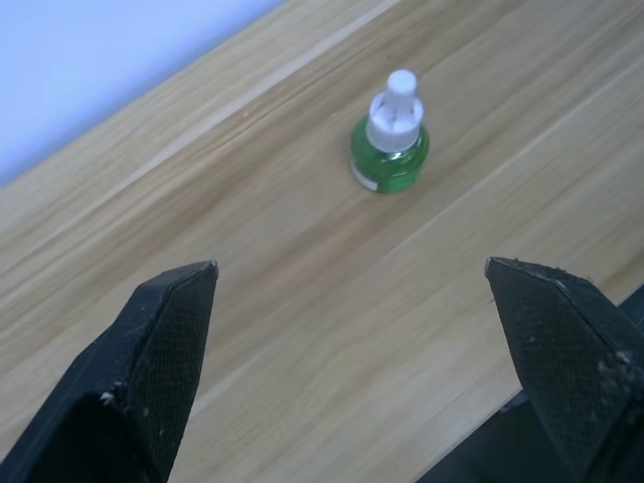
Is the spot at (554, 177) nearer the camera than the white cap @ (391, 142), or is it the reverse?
The white cap @ (391, 142), I think.
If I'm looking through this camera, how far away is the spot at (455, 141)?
The spot at (455, 141) sits about 25.8 cm away.
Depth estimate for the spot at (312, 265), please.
Depth: 24.6 cm.
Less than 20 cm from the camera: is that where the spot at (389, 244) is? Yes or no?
No.
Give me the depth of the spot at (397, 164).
It's roughly 21.7 cm from the lens.
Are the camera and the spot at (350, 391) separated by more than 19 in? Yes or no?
No.
